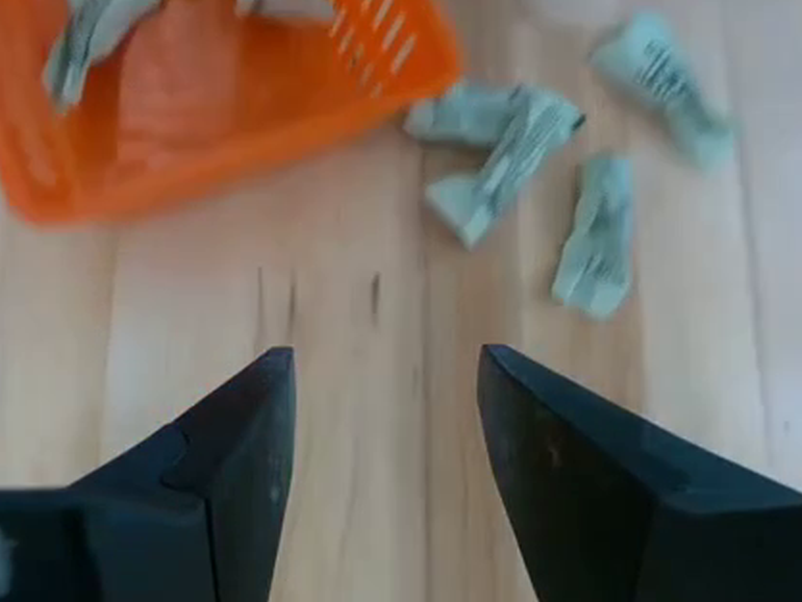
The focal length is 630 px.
[request] How much lateral travel brings the tool tip in line with the green-and-white packet at (637, 58)? Tell me briefly.
[reply] 0.098 m right, approximately.
[request] How much lateral travel brings the tool tip in line with the orange tray at (224, 95)? Tell me briefly.
[reply] 0.048 m left, approximately.
[request] If I want the jaws centered on the orange tray at (224, 95) vertically in the wrist view, how far up or down do I go? Tell me briefly.
[reply] Roughly 0.038 m up.
[request] how far up or down should you move the gripper, in its own frame, to line up on the green-and-white packet at (637, 58)? Tell me briefly.
[reply] Moving 0.050 m up aligns it.
